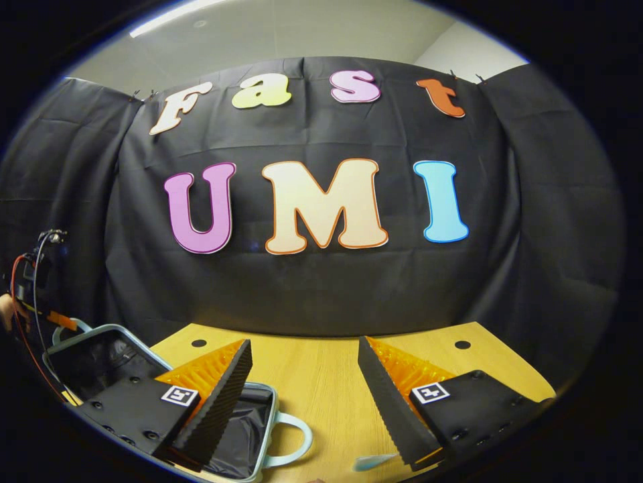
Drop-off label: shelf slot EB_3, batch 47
How far off is the point at (350,279) from whoever took this picture in metres? Roughly is fine. Return JSON.
Answer: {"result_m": 0.64}
please estimate depth for the point at (431,355)
Measure in metres. Roughly is fine. Return JSON.
Answer: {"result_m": 0.49}
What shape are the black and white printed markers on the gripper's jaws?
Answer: Square
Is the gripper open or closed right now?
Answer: Open
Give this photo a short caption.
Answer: Gripper facing a colourful "Fast UMI" sign
Looking at this photo, is the point at (351,257) farther from the camera than the table near (320,376)? Return JSON.
Answer: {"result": true}
depth of the point at (199,281)
Measure in metres. Roughly is fine. Return JSON.
Answer: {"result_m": 0.62}
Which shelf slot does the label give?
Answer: EB_3
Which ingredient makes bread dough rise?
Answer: Yeast
